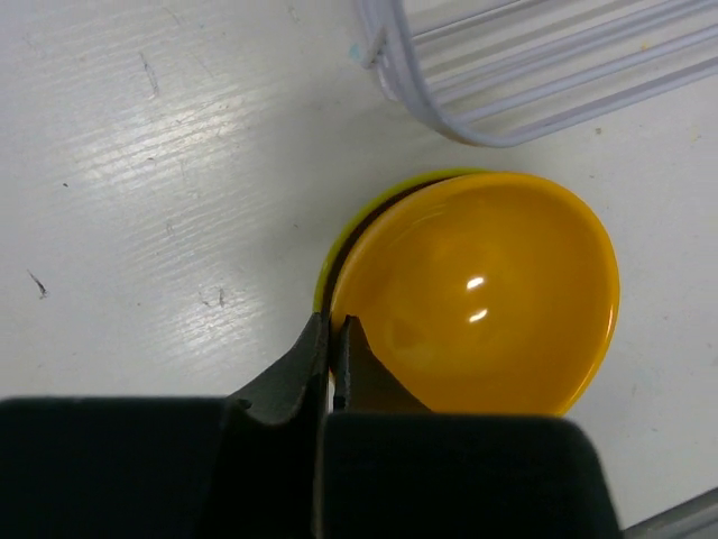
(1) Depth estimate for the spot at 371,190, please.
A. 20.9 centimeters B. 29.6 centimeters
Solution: A
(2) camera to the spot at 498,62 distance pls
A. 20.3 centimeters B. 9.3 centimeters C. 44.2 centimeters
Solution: A
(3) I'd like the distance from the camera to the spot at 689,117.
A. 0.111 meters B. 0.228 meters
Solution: B
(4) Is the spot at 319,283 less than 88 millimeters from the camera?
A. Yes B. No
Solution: B
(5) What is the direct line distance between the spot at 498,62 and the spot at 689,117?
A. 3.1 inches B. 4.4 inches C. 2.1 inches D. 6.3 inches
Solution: B
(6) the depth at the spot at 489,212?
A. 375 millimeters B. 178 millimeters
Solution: B
